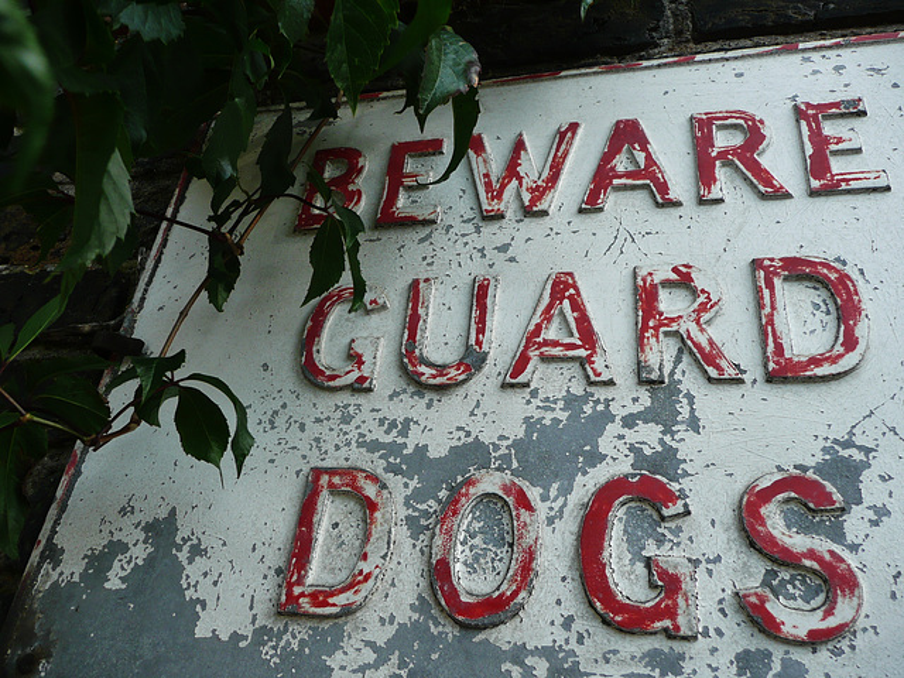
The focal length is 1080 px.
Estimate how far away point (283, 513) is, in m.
0.541
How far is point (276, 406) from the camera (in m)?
0.575
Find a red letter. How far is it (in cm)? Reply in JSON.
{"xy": [798, 555], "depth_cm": 47.5}
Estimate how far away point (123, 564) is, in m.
0.545
